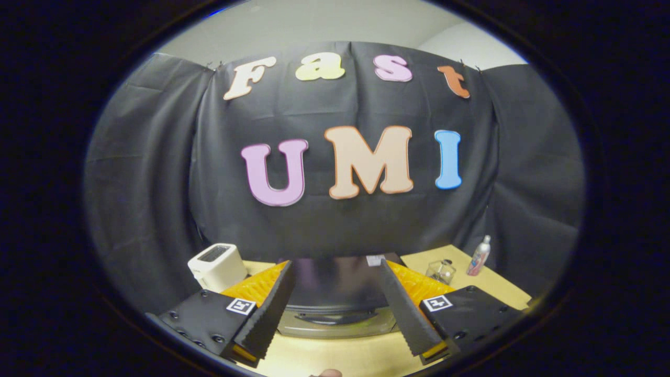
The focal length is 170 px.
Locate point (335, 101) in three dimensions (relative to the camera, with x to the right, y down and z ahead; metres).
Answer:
(-0.012, -0.434, 0.599)

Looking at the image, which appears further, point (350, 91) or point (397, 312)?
point (350, 91)

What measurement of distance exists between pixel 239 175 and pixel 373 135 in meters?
0.586

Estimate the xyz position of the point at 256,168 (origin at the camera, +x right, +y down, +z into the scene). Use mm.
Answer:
(-336, -124, 637)

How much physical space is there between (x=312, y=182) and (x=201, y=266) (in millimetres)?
531

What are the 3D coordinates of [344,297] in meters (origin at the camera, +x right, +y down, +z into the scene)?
(0.011, 0.211, 0.259)

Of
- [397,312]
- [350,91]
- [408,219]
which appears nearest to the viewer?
[397,312]

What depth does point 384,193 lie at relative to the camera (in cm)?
68.3

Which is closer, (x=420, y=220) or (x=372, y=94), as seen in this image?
(x=372, y=94)

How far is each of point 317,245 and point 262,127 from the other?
0.619 meters

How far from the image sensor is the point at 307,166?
64.6 cm

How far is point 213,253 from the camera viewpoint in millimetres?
435

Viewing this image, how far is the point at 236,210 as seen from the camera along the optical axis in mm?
666

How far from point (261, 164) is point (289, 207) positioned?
0.755 feet

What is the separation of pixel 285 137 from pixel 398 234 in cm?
67.5

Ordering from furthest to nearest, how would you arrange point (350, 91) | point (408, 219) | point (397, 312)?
point (408, 219)
point (350, 91)
point (397, 312)

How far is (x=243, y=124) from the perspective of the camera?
59.8 centimetres

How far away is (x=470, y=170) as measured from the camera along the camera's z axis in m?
0.677

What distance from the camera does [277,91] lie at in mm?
578

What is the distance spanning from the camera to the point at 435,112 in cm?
61.8

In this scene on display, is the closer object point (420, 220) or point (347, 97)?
point (347, 97)

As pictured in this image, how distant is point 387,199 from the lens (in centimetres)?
68.9

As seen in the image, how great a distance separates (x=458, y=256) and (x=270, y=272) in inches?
31.72
